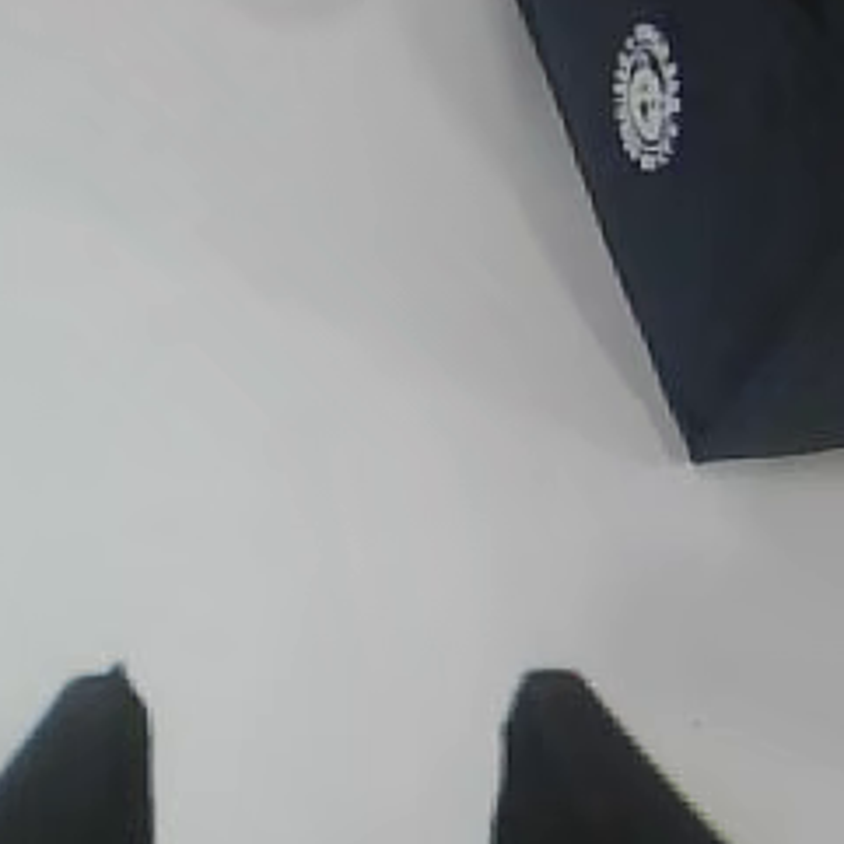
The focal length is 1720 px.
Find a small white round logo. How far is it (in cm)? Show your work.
Pixel: (646, 85)
Opposite edges: (647, 26), (647, 169)
Size in the image = 169 - 26 = 143 px
Actual size ≈ 3.5 cm
Depth = focal length × actual size / size in the image = 1720 × 3.5 / 143 = 42.1 cm
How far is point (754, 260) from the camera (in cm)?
39.1
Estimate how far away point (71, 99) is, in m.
0.502
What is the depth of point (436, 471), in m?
0.426
